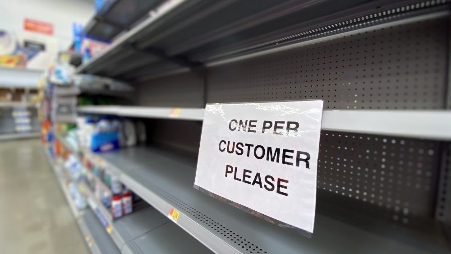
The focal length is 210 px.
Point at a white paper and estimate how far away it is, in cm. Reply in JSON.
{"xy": [264, 166], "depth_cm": 46.6}
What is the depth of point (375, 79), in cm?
59.7
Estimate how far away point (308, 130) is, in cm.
41.2
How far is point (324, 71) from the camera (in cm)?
66.9
